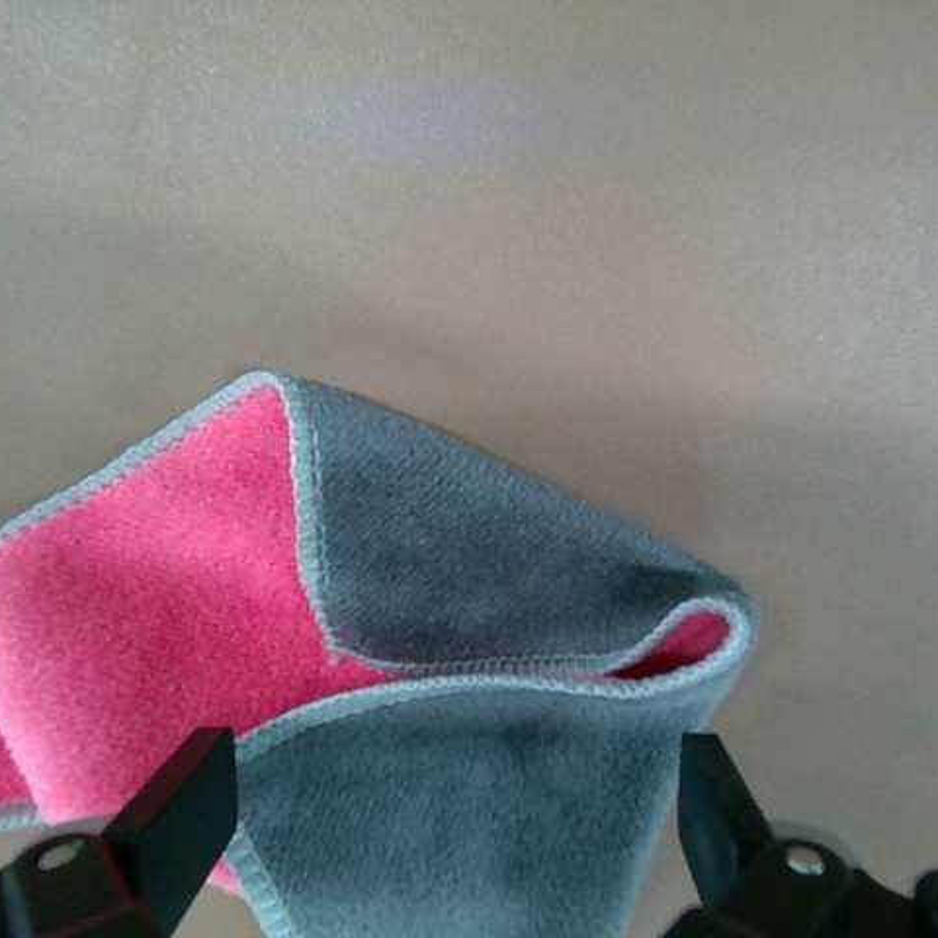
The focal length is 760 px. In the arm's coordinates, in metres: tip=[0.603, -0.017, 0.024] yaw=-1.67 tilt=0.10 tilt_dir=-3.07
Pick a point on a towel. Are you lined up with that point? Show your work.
Towel: at (456, 663)
Going straight down, the gripper lands at: (466, 728)
Gap right in the image: about -0.003 m
Gap up in the image: about 0.012 m
Image right, in the arm's axes = (cos(yaw), sin(yaw)) = (cos(-1.67), sin(-1.67)) = (-0.099, -0.995)
Image up, in the arm's axes = (-sin(yaw), cos(yaw)) = (0.995, -0.099)
Move = gap right * image right + gap up * image up = -0.003 * (-0.099, -0.995) + 0.012 * (0.995, -0.099) = (0.012, 0.002) m
Goal = tip + move = (0.603, -0.017) + (0.012, 0.002) = (0.615, -0.015) m
Length of the move = sqrt(0.012^2 + 0.002^2) = 0.012 m
Lined up (within 0.02 m)? 0.012 < 0.02, so yes
